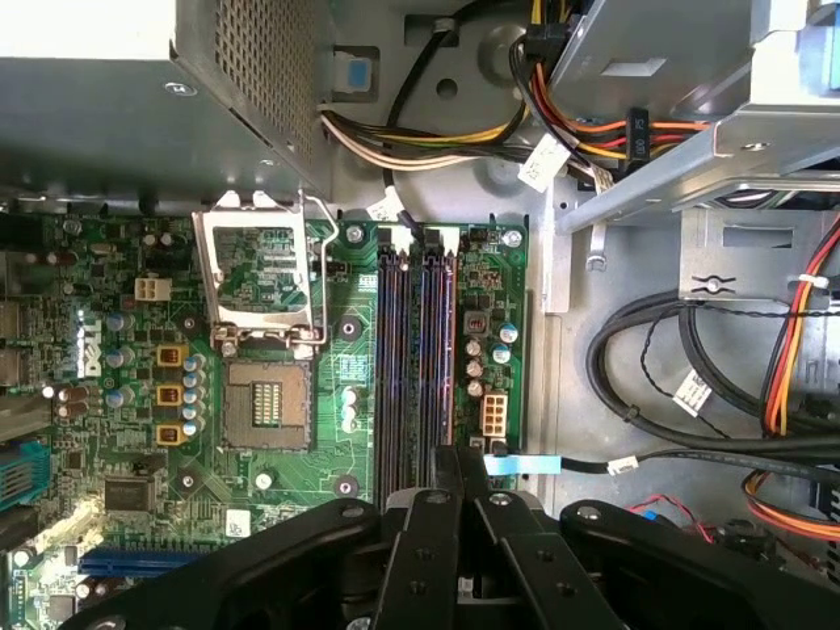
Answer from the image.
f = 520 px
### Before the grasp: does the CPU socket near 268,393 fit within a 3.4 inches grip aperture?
yes

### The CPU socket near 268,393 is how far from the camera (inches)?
About 9.4 inches from the camera.

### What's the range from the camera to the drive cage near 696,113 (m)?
It's roughly 0.214 metres from the lens.

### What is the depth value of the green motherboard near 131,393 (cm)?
I'd estimate 24.0 centimetres.

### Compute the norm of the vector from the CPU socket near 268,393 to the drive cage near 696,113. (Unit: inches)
Around 8.8 inches.

